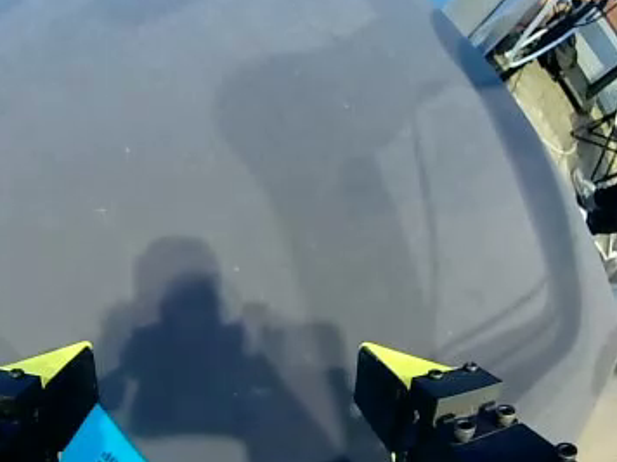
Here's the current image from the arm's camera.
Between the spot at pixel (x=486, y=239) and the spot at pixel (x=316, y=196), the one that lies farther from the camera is the spot at pixel (x=486, y=239).
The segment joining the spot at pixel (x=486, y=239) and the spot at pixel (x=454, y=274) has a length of 6.6 centimeters.
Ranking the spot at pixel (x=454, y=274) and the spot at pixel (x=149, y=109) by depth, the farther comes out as the spot at pixel (x=454, y=274).
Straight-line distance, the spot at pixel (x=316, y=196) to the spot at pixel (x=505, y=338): 28.8 centimeters.
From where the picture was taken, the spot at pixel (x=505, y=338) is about 38.4 centimeters away.
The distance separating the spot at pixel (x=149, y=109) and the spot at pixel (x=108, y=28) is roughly 12.6 centimeters.
